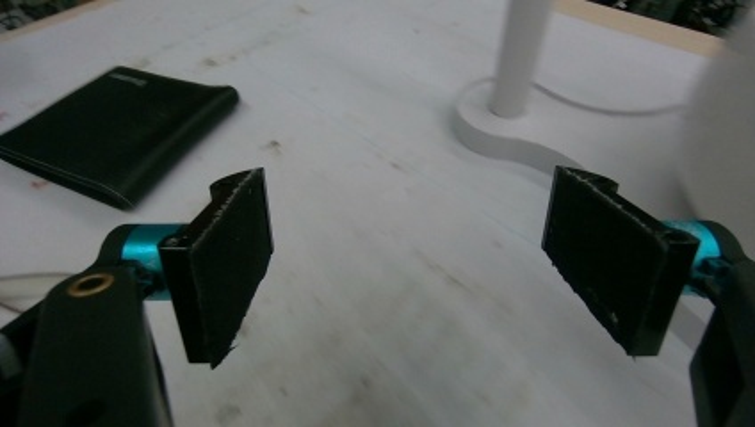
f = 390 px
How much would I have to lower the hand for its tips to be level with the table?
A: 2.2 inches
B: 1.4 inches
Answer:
A: 2.2 inches
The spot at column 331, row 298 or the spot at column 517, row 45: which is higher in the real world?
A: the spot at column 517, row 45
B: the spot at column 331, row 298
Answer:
A: the spot at column 517, row 45
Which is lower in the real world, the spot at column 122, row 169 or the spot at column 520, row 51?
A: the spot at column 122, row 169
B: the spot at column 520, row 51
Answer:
A: the spot at column 122, row 169
